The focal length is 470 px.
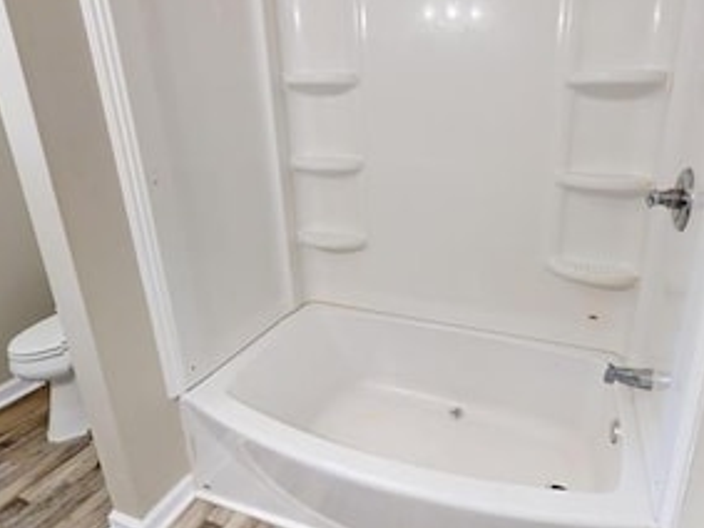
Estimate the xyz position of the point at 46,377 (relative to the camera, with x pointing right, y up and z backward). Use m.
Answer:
(-1.01, -0.37, -1.94)

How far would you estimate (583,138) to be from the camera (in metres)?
1.41

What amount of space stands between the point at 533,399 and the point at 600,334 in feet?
1.14

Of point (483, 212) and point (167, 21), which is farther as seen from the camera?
point (483, 212)

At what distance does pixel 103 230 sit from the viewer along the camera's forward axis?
51.7 inches

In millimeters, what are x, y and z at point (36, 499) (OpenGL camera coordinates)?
(-938, -719, -1795)

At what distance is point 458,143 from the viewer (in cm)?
161

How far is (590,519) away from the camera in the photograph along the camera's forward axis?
3.33 feet

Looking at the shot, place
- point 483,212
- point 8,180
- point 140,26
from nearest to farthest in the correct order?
point 140,26 → point 483,212 → point 8,180

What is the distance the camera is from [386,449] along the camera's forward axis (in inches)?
68.9

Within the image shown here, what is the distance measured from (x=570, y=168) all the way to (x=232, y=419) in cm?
131

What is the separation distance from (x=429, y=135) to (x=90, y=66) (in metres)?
1.00

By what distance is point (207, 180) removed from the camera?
1.57m

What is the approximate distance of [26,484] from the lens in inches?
73.2

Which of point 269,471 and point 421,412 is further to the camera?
point 421,412

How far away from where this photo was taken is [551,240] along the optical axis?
1.57 metres

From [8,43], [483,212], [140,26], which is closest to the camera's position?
[8,43]

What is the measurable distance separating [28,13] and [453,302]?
4.89 ft

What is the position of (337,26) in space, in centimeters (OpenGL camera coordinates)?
(-2, 87, -166)

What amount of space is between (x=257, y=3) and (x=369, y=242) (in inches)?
37.4

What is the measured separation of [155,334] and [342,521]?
75 centimetres

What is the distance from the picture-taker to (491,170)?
62.4 inches

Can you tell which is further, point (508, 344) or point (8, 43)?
point (508, 344)
